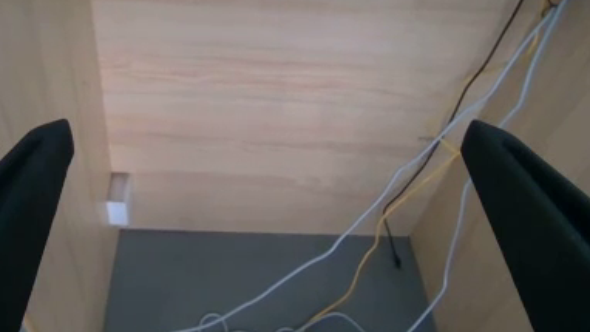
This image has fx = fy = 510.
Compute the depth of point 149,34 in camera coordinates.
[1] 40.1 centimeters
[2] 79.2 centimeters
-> 2
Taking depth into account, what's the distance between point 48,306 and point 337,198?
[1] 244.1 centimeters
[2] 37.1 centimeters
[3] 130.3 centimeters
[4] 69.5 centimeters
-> 4
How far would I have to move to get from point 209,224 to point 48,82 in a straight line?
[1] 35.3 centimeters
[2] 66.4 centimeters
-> 2
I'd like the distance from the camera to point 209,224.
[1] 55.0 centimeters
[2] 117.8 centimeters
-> 2
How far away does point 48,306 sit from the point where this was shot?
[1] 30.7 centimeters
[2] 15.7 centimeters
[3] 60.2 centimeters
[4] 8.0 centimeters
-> 3
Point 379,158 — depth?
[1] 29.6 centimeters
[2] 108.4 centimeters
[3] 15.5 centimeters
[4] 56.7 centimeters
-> 2
